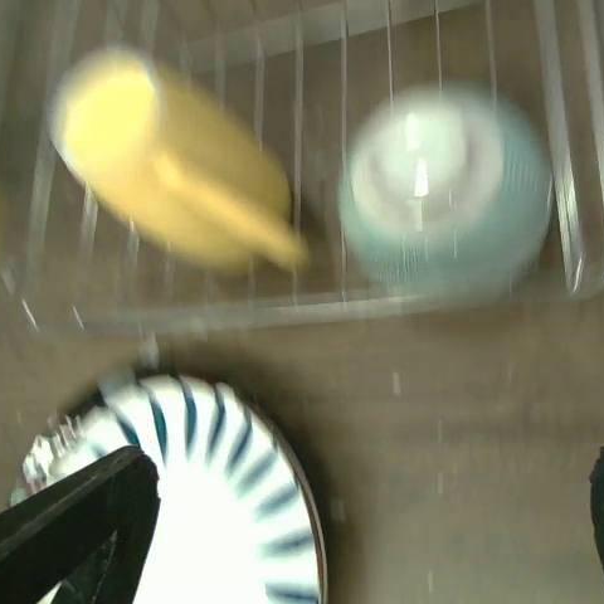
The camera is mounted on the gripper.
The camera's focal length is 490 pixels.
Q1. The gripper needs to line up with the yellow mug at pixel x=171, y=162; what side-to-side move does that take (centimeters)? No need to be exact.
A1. left 9 cm

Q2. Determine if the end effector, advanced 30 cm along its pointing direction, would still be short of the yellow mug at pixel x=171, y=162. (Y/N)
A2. N

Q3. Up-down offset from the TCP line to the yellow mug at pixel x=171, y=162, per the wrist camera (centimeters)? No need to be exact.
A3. up 4 cm

